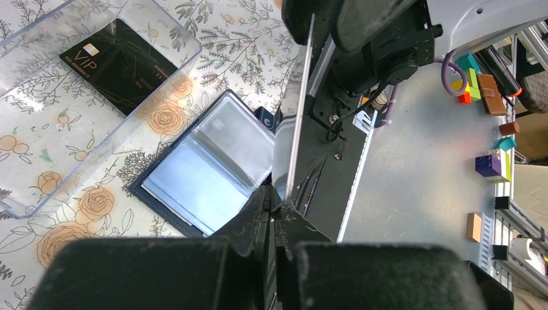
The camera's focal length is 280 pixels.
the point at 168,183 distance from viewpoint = 27.4 cm
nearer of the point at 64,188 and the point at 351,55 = The point at 64,188
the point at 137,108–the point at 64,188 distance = 9.3 cm
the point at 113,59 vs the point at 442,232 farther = The point at 442,232
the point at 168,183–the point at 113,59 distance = 13.5 cm
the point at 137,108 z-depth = 24.6 cm
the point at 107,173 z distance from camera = 25.8 cm
